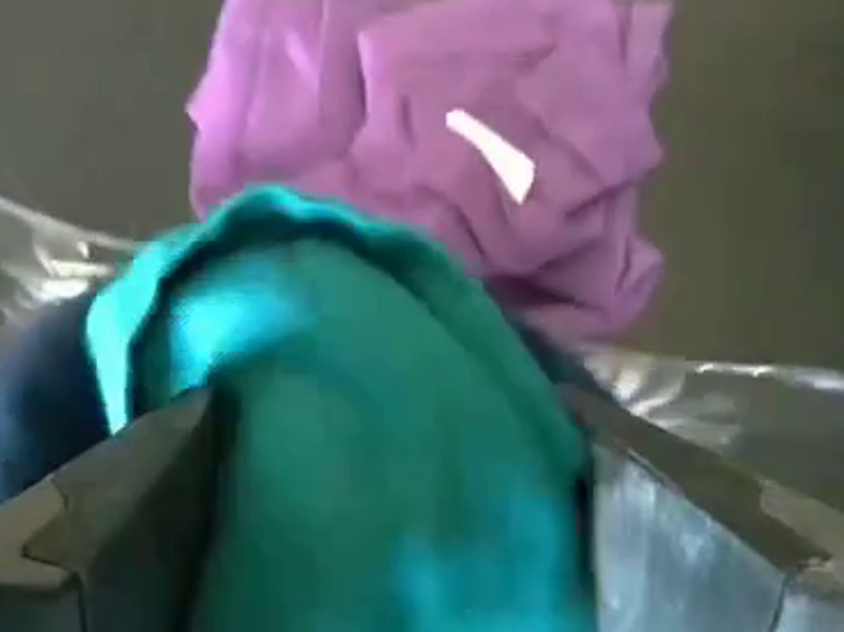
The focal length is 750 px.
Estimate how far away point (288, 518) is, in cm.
8.7
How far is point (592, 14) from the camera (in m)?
0.255
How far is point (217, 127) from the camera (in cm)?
23.8
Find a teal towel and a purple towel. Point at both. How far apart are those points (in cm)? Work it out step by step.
Teal towel: pixel (396, 582), depth ≈ 8.5 cm
Purple towel: pixel (346, 67), depth ≈ 24.3 cm
Offset in the image plane ≈ 10.7 cm
Depth offset = 24.3 − 8.5 = 15.8 cm
Straight-line distance = √(offset in the image plane² + depth offset²) = √(10.7² + 15.8²) = 19.1 cm
